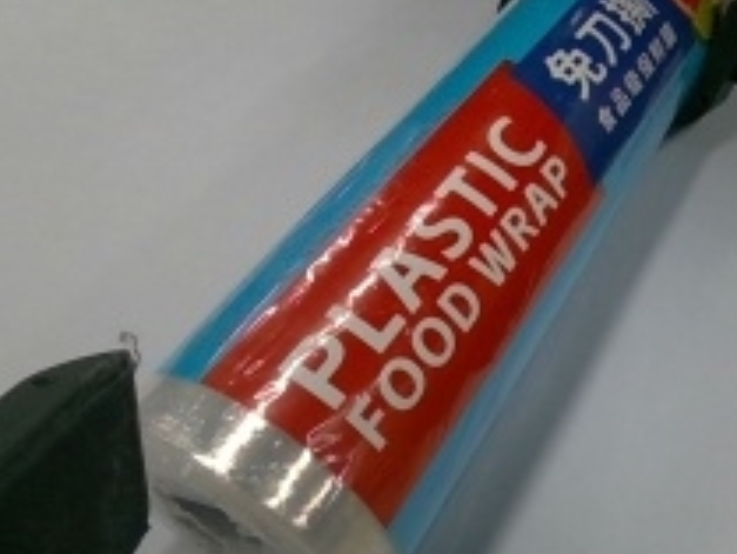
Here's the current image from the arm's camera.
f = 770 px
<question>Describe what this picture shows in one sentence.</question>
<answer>A roll of plastic food wrap with a blue, red and navy label lies diagonally on a pale surface, with dark gripper fingers at the edges of the view.</answer>
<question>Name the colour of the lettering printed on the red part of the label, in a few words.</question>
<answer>White lettering</answer>
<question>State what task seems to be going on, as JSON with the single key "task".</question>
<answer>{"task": "positioning a gripper around a packaged item to pick it up or put it down"}</answer>
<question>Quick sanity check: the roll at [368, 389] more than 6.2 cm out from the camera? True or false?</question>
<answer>true</answer>
